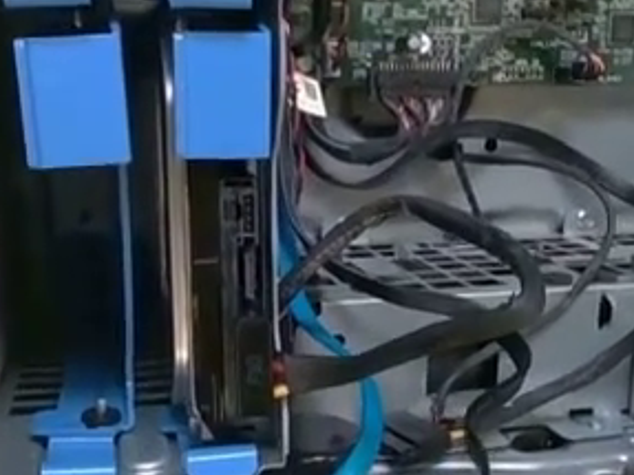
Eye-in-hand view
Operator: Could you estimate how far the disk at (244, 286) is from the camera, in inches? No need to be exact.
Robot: 8
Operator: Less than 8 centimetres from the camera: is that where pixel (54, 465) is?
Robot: No.
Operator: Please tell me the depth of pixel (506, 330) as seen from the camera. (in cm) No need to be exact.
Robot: 27
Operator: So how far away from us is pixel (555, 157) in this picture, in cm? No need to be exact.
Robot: 37
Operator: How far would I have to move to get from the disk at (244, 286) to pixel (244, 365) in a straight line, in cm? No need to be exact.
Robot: 2
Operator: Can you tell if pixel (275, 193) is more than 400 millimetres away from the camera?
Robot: No.
